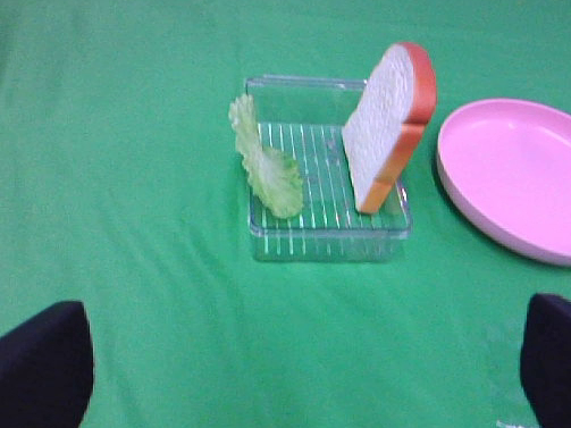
[request] Is the lettuce positioned less than 35 inches from the arm's fingertips? Yes or no?
[reply] yes
